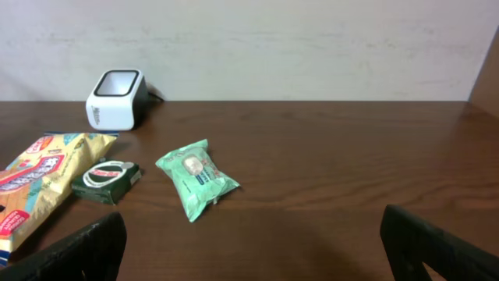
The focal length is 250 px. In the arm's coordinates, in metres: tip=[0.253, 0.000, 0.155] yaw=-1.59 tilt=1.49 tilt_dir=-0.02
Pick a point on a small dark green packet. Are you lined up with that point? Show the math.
Small dark green packet: pixel (103, 184)
Where the gripper would land, going straight down: below the picture
Error right in the picture ≈ -0.185 m
Error up in the picture ≈ 0.182 m
Picture right, in the arm's axes = (cos(yaw), sin(yaw)) = (cos(-1.59), sin(-1.59)) = (-0.019, -1.000)
Picture up, in the arm's axes = (-sin(yaw), cos(yaw)) = (1.000, -0.019)
Move = error right × picture right + error up × picture up = -0.185 × (-0.019, -1.000) + 0.182 × (1.000, -0.019) = (0.186, 0.182) m
Target = tip + move = (0.253, 0.000) + (0.186, 0.182) = (0.439, 0.182) m
Length of the move = √(0.186² + 0.182²) = 0.260 m
Lined up (within 0.02 m)? 0.260 ≥ 0.02, so no
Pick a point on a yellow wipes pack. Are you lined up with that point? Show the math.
Yellow wipes pack: pixel (58, 158)
Where the gripper would land, going straight down: below the picture
Error right in the picture ≈ -0.267 m
Error up in the picture ≈ 0.225 m
Picture right, in the arm's axes = (cos(yaw), sin(yaw)) = (cos(-1.59), sin(-1.59)) = (-0.019, -1.000)
Picture up, in the arm's axes = (-sin(yaw), cos(yaw)) = (1.000, -0.019)
Move = error right × picture right + error up × picture up = -0.267 × (-0.019, -1.000) + 0.225 × (1.000, -0.019) = (0.230, 0.263) m
Target = tip + move = (0.253, 0.000) + (0.230, 0.263) = (0.483, 0.263) m
Length of the move = √(0.230² + 0.263²) = 0.349 m
Lined up (within 0.02 m)? 0.349 ≥ 0.02, so no
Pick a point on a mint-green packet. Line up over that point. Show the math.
Mint-green packet: pixel (201, 183)
Where the gripper would land, going straight down: below the picture
Error right in the picture ≈ -0.059 m
Error up in the picture ≈ 0.182 m
Picture right, in the arm's axes = (cos(yaw), sin(yaw)) = (cos(-1.59), sin(-1.59)) = (-0.019, -1.000)
Picture up, in the arm's axes = (-sin(yaw), cos(yaw)) = (1.000, -0.019)
Move = error right × picture right + error up × picture up = -0.059 × (-0.019, -1.000) + 0.182 × (1.000, -0.019) = (0.183, 0.056) m
Target = tip + move = (0.253, 0.000) + (0.183, 0.056) = (0.436, 0.056) m
Length of the move = √(0.183² + 0.056²) = 0.191 m
Lined up before the move (within 0.02 m)? 0.191 ≥ 0.02, so no
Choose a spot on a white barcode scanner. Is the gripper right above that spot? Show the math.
White barcode scanner: pixel (117, 101)
Where the gripper would land, going straight down: below the picture
Error right in the picture ≈ -0.241 m
Error up in the picture ≈ 0.366 m
Picture right, in the arm's axes = (cos(yaw), sin(yaw)) = (cos(-1.59), sin(-1.59)) = (-0.019, -1.000)
Picture up, in the arm's axes = (-sin(yaw), cos(yaw)) = (1.000, -0.019)
Move = error right × picture right + error up × picture up = -0.241 × (-0.019, -1.000) + 0.366 × (1.000, -0.019) = (0.371, 0.234) m
Target = tip + move = (0.253, 0.000) + (0.371, 0.234) = (0.624, 0.234) m
Length of the move = √(0.371² + 0.234²) = 0.439 m
Lined up (within 0.02 m)? 0.439 ≥ 0.02, so no
